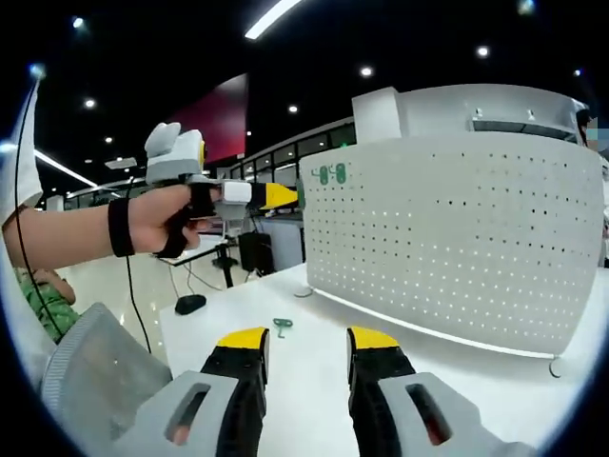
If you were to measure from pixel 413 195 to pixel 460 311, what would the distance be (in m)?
0.229

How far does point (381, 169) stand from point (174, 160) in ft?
1.099

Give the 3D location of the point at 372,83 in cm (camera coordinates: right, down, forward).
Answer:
(104.0, -241.9, 240.1)

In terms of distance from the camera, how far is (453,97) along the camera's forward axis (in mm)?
1642

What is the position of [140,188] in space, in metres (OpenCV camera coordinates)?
(-4.780, -1.352, 4.167)

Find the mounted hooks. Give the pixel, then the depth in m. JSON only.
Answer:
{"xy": [341, 173], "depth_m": 0.421}

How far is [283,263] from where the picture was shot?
267.8cm

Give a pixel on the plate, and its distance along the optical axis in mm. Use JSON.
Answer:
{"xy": [457, 248], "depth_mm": 263}

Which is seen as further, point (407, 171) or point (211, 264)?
point (211, 264)

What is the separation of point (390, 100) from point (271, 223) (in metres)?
2.401

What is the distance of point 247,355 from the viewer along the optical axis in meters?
0.075

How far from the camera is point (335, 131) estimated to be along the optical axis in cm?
376.8

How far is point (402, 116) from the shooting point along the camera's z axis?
2.199m

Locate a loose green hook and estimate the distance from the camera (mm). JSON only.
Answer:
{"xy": [282, 326], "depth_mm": 404}

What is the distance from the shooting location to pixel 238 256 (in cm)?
354.0

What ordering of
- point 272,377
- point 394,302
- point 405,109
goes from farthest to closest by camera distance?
point 405,109 → point 394,302 → point 272,377

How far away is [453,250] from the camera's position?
0.883 feet

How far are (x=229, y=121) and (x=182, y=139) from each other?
0.535 metres

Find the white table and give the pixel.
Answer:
[476,371]

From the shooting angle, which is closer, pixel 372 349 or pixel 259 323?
pixel 372 349

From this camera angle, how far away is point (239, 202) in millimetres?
199
